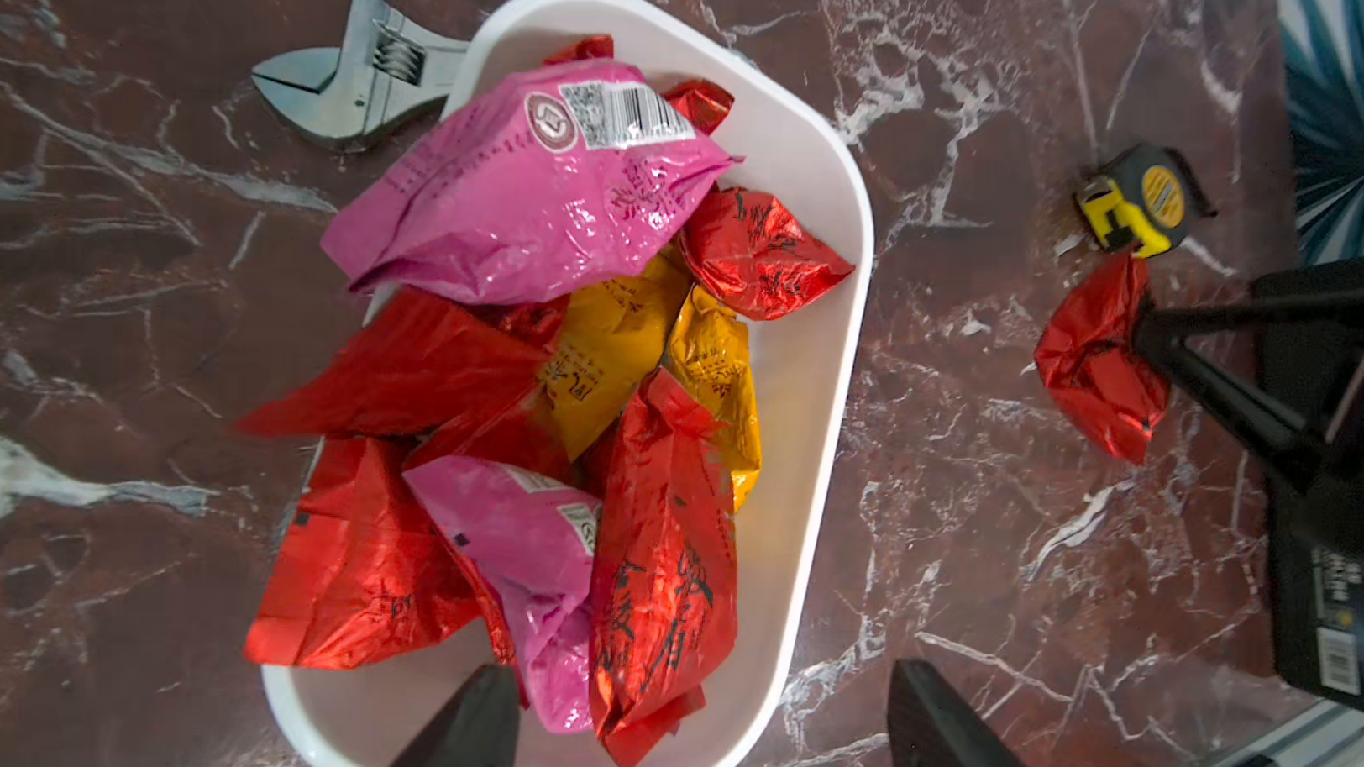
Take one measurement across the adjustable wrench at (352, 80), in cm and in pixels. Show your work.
True size ≈ 5.9 cm
Edge pixels: (293, 127), (421, 26)
Apparent size = √((421 − 293)² + (127 − 26)²) = 163 px
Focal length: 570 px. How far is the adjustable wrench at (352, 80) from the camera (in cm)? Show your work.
Distance = focal length × true size / apparent size = 570 × 5.9 / 163 = 20.6 cm
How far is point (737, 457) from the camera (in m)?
0.217
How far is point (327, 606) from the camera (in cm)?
14.2
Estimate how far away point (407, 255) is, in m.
0.125
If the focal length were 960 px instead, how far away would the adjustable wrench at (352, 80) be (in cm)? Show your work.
Distance = focal length × true size / apparent size = 960 × 5.9 / 163 = 34.7 cm
